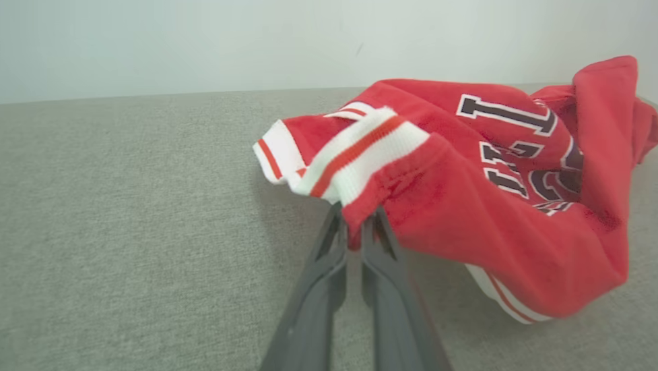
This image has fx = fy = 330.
Operator: Can you measure the surface at column 89, row 169 to the surface at column 13, row 91?
[a] 0.835 meters [b] 0.544 meters [c] 0.355 meters
Robot: [c] 0.355 meters
Operator: Which is the more faraway one, the surface at column 89, row 169 or the surface at column 62, row 92?
[a] the surface at column 62, row 92 [b] the surface at column 89, row 169
Robot: [a] the surface at column 62, row 92
Operator: Distance of the surface at column 634, row 2 relative to the surface at column 576, row 181?
[a] 0.718 meters [b] 0.344 meters [c] 1.497 meters
Robot: [a] 0.718 meters
Operator: Calculate the distance from the surface at column 495, row 101 to the surface at column 62, row 92.
[a] 0.538 meters [b] 0.795 meters [c] 0.365 meters
Robot: [a] 0.538 meters
Operator: how far away is the surface at column 13, row 91 from the camera in this shot
[a] 0.294 meters [b] 0.439 meters
Robot: [b] 0.439 meters
